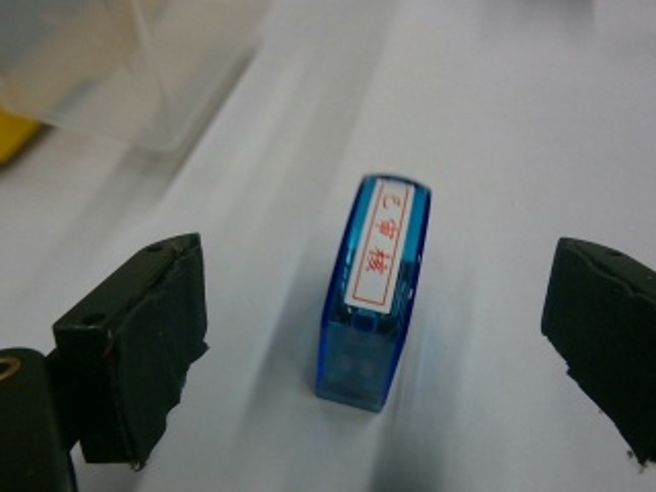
- Estimate the distance between the camera and the stamp seen at (374, 292).
A. 322 millimeters
B. 98 millimeters
C. 54 millimeters
D. 177 millimeters
- B
- Estimate the distance between the camera and point (206, 372).
A. 92 millimeters
B. 58 millimeters
C. 146 millimeters
- C
- Estimate the distance between the camera and point (513, 390).
A. 79 millimeters
B. 144 millimeters
C. 44 millimeters
D. 262 millimeters
- B
- Estimate the distance between the camera and point (220, 242).
A. 289 millimeters
B. 481 millimeters
C. 174 millimeters
D. 798 millimeters
- C
- Estimate the distance between the camera and point (320, 411).
A. 274 millimeters
B. 139 millimeters
- B
- Estimate the distance between the camera and point (21, 31).
A. 136 millimeters
B. 44 millimeters
C. 78 millimeters
D. 239 millimeters
- A
- How much more depth does point (548, 93) have than point (579, 249)?
A. 68 millimeters
B. 142 millimeters
- B
